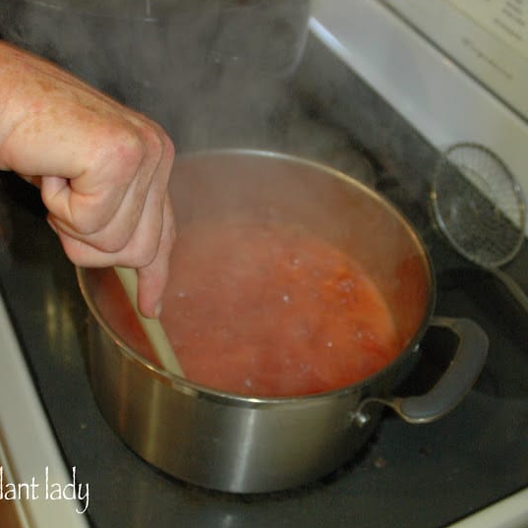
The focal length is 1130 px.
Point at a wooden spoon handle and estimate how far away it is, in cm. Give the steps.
Location: (149, 324)
Edges: (119, 266), (181, 377)
Size in pixels = sqrt((181 - 119)**2 + (377 - 266)**2) = 127 px
Actual size ~ 8.8 cm
Distance = focal length * actual size / size in pixels = 1130 * 8.8 / 127 = 78.3 cm
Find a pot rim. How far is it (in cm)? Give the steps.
Location: (282, 398)
Edges: (132, 360), (424, 248)
Size in pixels = sqrt((424 - 132)**2 + (360 - 248)**2) = 313 px
Actual size ~ 20.0 cm
Distance = focal length * actual size / size in pixels = 1130 * 20.0 / 313 = 72.2 cm
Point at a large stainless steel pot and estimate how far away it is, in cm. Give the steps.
Location: (287, 422)
Edges: (157, 466), (396, 212)
Size in pixels = sqrt((396 - 157)**2 + (466 - 212)**2) = 349 px
Actual size ~ 24.3 cm
Distance = focal length * actual size / size in pixels = 1130 * 24.3 / 349 = 78.7 cm
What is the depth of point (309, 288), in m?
0.952
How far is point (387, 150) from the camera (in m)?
1.082
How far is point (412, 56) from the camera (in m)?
1.093
